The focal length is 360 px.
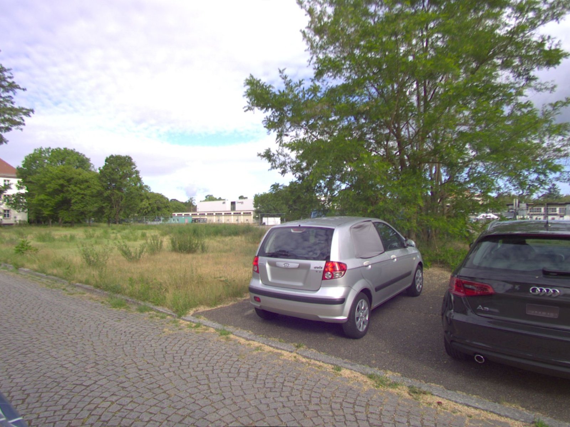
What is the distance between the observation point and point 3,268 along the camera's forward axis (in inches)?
467

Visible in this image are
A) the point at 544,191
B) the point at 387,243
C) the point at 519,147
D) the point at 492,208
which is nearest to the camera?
the point at 387,243

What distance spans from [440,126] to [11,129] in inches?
2312

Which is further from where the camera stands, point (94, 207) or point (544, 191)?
point (94, 207)

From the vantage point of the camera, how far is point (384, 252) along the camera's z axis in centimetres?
516

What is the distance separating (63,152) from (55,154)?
2.10m

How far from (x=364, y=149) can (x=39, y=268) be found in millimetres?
10062

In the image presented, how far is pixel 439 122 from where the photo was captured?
763 centimetres

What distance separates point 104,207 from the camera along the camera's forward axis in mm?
51504

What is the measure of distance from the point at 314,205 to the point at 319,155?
1732 millimetres

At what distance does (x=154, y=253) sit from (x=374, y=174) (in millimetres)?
9289

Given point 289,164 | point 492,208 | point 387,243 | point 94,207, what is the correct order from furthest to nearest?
point 94,207, point 492,208, point 289,164, point 387,243

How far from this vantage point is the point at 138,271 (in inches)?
422

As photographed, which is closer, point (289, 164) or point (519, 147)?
point (519, 147)

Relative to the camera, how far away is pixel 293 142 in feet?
25.1

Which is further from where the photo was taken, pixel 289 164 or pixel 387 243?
pixel 289 164

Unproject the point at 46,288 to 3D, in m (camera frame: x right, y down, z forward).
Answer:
(-5.71, 1.75, 8.26)

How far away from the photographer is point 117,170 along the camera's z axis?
54.7 metres

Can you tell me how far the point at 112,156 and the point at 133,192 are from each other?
676cm

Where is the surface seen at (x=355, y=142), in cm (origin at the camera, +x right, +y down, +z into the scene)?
(170, -167, 864)

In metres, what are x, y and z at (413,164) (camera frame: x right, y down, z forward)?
(4.08, -1.50, 11.48)

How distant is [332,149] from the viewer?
8.04 meters

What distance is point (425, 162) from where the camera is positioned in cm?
1107
